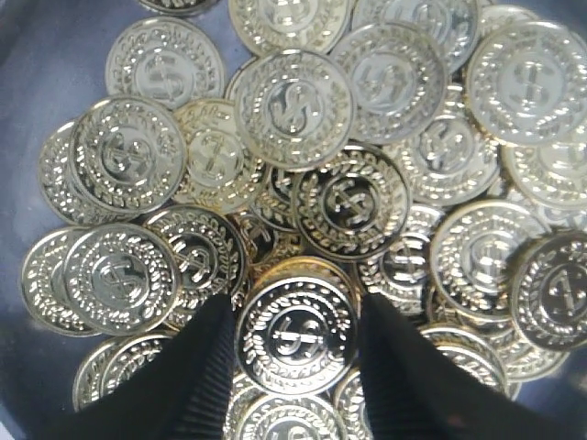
How far is the spot at 326,207 from where the picture was taken? A rough figure will do.
~13 centimetres

Say how far the spot at 33,154 is from the spot at 479,119. A rough figure will do.
~12 centimetres

Find the real distance, not the image one, between the spot at 326,207 and the spot at 397,302. A rough figure will do.
~3 centimetres

Estimate the distance between the camera and the spot at 243,74. A rough figure will do.
~13 centimetres

How far off is the spot at 33,154 from whoever took this picture? A rough figure will do.
~13 centimetres

depth of the spot at 288,319
A rough figure will do.
~12 centimetres

Find the depth of the spot at 68,413. A rough figure will do.
~14 centimetres

Find the depth of the spot at 479,119. A rough figure will do.
~12 centimetres

